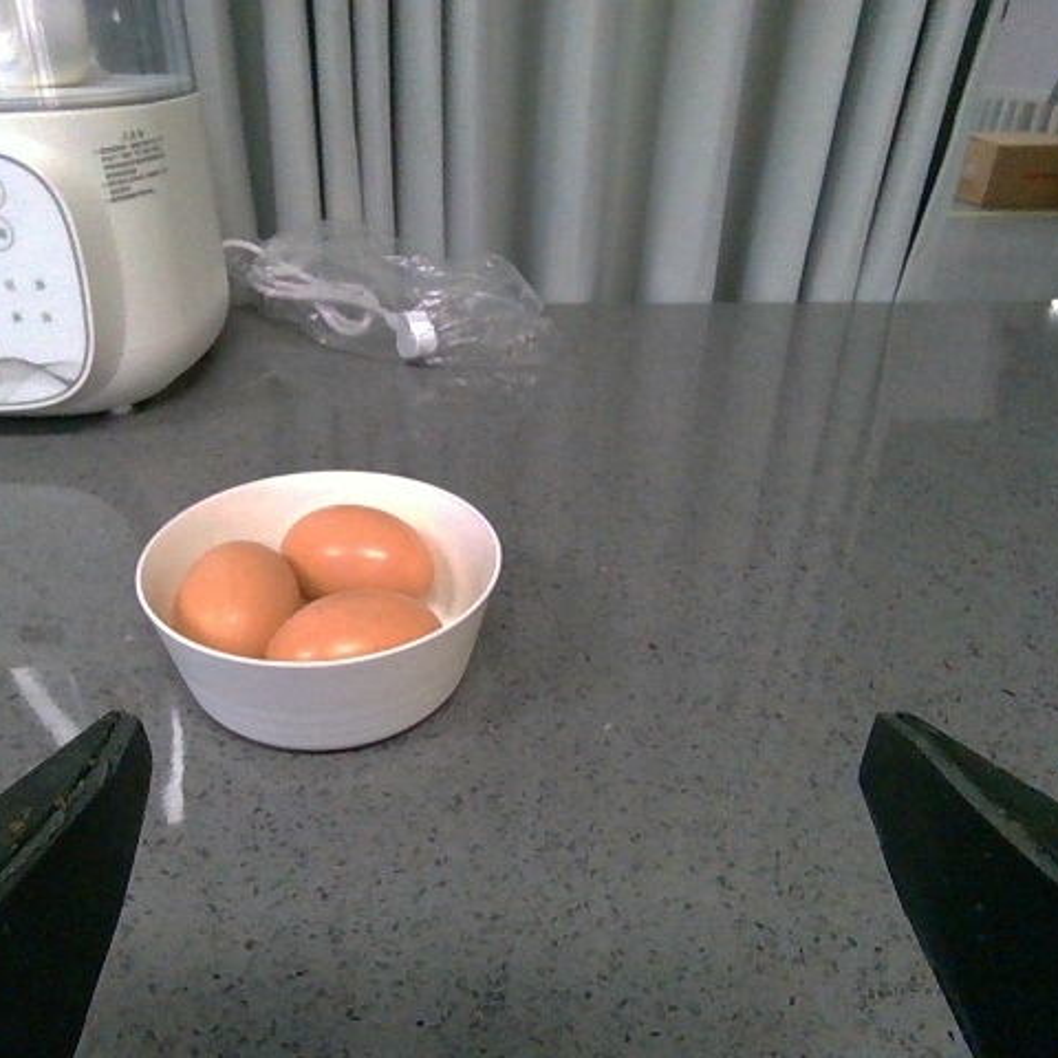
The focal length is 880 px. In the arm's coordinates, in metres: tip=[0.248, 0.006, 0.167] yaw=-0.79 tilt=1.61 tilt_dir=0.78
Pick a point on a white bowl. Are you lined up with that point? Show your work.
White bowl: at (344, 704)
Going straight down, the gripper lands: below the image
Offset right in the image: about -0.032 m
Offset up in the image: about 0.121 m
Image right, in the arm's axes = (cos(yaw), sin(yaw)) = (cos(-0.79), sin(-0.79)) = (0.704, -0.710)
Image up, in the arm's axes = (-sin(yaw), cos(yaw)) = (0.710, 0.704)
Move = offset right * image right + offset up * image up = -0.032 * (0.704, -0.710) + 0.121 * (0.710, 0.704) = (0.063, 0.108) m
Target = tip + move = (0.248, 0.006) + (0.063, 0.108) = (0.311, 0.114) m
Distance to move = sqrt(0.063^2 + 0.108^2) = 0.125 m
Lined up (within 0.02 m)? 0.125 >= 0.02, so no
